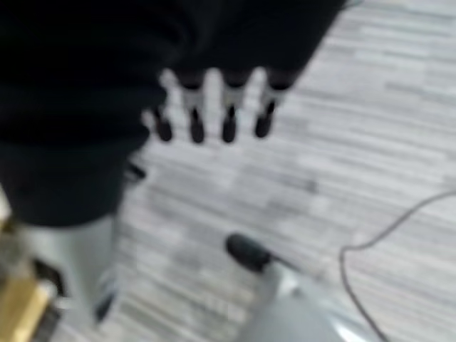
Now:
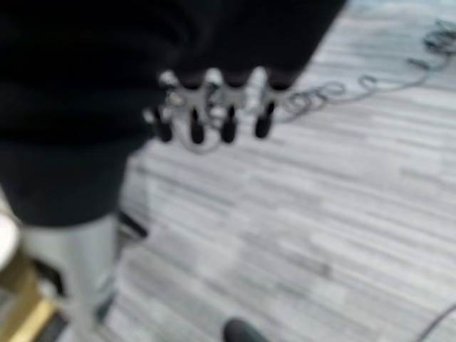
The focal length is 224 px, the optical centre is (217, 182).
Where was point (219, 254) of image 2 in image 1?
[215, 184]
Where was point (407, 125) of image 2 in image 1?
[396, 35]
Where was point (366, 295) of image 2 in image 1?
[346, 201]
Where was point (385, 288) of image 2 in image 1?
[362, 194]
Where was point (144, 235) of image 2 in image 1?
[144, 176]
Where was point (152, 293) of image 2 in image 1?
[159, 223]
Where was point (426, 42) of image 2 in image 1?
out of view
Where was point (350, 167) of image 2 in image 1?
[337, 86]
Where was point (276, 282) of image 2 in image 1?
[268, 200]
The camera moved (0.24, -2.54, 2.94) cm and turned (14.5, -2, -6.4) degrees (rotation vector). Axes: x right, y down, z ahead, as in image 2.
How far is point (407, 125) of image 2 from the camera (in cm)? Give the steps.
In image 1: (396, 35)
Lens distortion: small
Corrected for the turn = (396, 35) rotated by (-14.5, 2, 6.4) degrees = (400, 121)
Disparity in x = 400 - 407 = -7 px, too small to triangulate
Depth ≈ 82.0 cm
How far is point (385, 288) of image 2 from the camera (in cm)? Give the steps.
In image 1: (362, 194)
Lens distortion: small
Corrected for the turn = (362, 194) rotated by (-14.5, 2, 6.4) degrees = (377, 272)
Disparity in y = 272 - 288 = -16 px
Pixels from centre = 272 - 182 = 90 px
Depth = (focal length · move down - pixels from centre · move ahead) / disparity = (224 · (-2.54) - 90 · 2.94) / (-16) = (-568.96 - 264.6) / (-16) = -833.56 / (-16) = 52.1 cm
